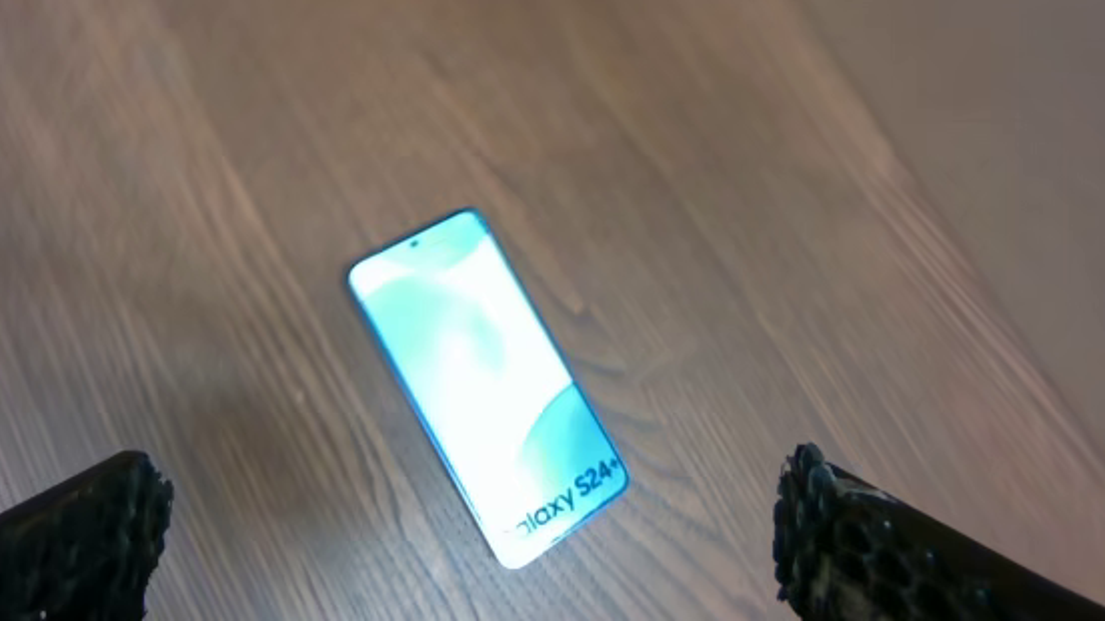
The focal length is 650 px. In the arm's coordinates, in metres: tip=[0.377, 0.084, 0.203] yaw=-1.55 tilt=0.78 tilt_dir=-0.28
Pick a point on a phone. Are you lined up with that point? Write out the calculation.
Phone: pixel (525, 447)
Spot straight below the gripper: (339, 462)
Error right in the picture ≈ 0.085 m
Error up in the picture ≈ 0.007 m
Picture right, in the arm's axes = (cos(yaw), sin(yaw)) = (cos(-1.55), sin(-1.55)) = (0.021, -1.000)
Picture up, in the arm's axes = (-sin(yaw), cos(yaw)) = (1.000, 0.021)
Move = error right × picture right + error up × picture up = 0.085 × (0.021, -1.000) + 0.007 × (1.000, 0.021) = (0.009, -0.085) m
Goal = tip + move = (0.377, 0.084) + (0.009, -0.085) = (0.386, -0.001) m
Distance to move = √(0.009² + (-0.085)²) = 0.085 m
Lined up (within 0.02 m)? 0.085 ≥ 0.02, so no
